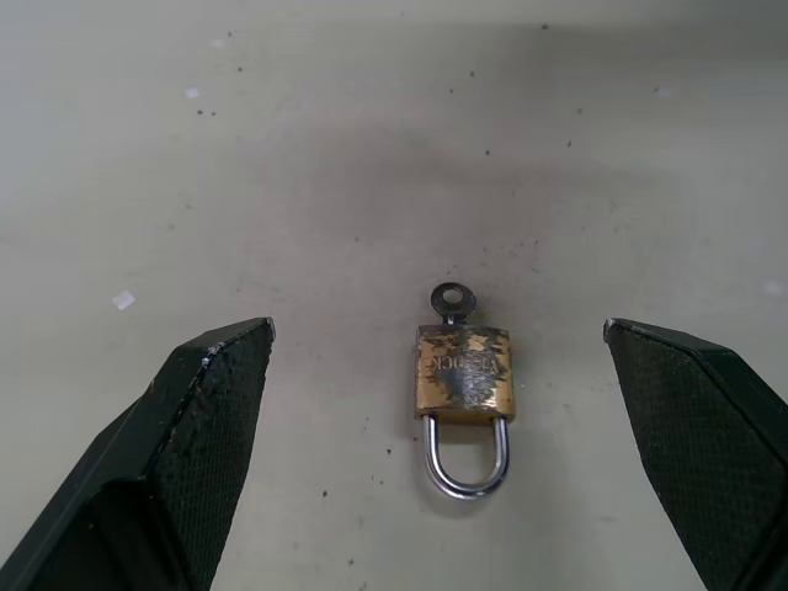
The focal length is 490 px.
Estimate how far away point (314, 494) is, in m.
0.105
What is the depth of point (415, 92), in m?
0.180
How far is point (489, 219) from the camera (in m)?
0.150
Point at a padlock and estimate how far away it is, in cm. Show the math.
Location: (463, 360)
Edges: (465, 287), (465, 499)
Size in pixels = 499 − 287 = 212 px
True size ≈ 5.5 cm
Distance = focal length × true size / size in pixels = 490 × 5.5 / 212 = 12.7 cm
